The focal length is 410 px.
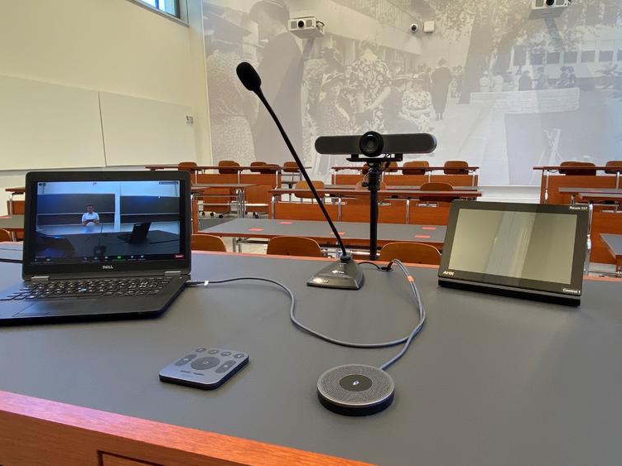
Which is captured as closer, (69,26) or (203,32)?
(69,26)

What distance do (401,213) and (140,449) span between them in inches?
122

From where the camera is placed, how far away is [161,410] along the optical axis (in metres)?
0.53

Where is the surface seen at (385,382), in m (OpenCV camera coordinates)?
(0.10, 0.20, 0.54)

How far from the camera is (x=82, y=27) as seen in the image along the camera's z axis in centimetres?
658

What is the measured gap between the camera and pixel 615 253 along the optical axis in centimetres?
205

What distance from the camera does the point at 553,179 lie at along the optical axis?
528 cm

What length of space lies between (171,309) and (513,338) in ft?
2.17

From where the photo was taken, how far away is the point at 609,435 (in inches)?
16.8

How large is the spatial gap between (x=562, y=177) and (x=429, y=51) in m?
3.23

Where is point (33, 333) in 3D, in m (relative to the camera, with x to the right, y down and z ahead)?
(-0.49, 0.18, 0.79)

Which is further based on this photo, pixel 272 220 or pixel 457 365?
pixel 272 220

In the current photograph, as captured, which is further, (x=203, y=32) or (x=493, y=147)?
(x=203, y=32)

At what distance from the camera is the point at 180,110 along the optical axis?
838cm

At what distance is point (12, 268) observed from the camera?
1231mm

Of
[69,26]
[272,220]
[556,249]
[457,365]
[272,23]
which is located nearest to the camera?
[457,365]

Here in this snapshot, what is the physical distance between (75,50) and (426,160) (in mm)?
5750

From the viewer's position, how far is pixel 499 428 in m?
0.45

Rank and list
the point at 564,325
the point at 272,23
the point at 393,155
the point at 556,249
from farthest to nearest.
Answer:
the point at 272,23 → the point at 393,155 → the point at 556,249 → the point at 564,325

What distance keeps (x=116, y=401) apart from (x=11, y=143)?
6.42m

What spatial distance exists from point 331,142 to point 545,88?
269 inches

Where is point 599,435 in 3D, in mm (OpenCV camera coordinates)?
(318, 224, 429)

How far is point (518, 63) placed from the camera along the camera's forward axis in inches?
255
